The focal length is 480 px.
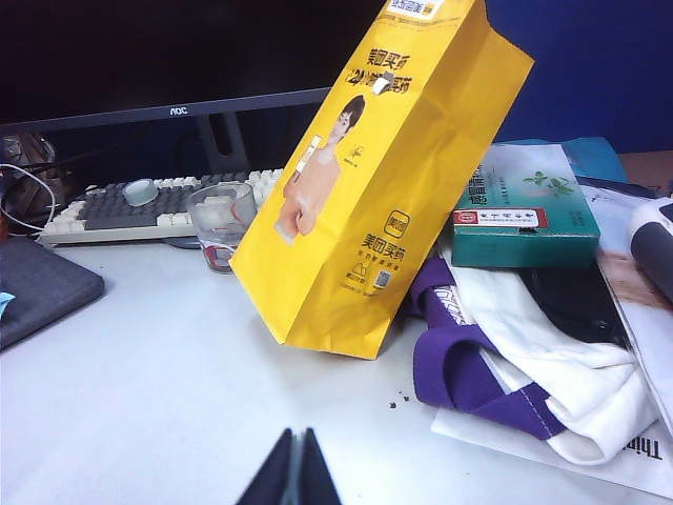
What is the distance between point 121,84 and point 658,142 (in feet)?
2.37

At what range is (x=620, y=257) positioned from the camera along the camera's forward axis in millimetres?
384

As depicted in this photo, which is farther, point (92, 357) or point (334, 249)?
point (92, 357)

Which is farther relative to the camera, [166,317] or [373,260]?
[166,317]

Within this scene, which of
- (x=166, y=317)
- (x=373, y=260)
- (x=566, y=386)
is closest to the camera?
(x=566, y=386)

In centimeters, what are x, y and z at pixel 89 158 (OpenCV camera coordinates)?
(-43.9, -16.1, 83.6)

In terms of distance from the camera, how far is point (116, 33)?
586 millimetres

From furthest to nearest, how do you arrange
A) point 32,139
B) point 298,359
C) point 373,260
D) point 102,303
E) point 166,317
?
point 32,139 → point 102,303 → point 166,317 → point 298,359 → point 373,260

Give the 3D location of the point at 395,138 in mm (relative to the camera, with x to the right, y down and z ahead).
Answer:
(37, -79, 334)

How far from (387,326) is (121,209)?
0.50 metres

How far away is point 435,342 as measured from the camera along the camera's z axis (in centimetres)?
32.4

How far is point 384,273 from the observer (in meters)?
0.38

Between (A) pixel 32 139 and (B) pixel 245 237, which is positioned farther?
(A) pixel 32 139

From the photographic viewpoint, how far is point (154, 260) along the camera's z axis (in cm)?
64.9

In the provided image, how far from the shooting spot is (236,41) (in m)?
0.57

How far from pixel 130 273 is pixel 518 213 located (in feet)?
1.58

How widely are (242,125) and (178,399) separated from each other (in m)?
0.46

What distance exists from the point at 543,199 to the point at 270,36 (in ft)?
1.18

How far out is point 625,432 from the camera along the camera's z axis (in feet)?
0.92

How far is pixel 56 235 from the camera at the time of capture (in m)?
0.70

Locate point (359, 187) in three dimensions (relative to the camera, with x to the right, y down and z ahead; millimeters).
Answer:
(12, -45, 343)

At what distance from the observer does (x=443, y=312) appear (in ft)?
1.22

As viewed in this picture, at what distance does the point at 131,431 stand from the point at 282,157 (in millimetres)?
487
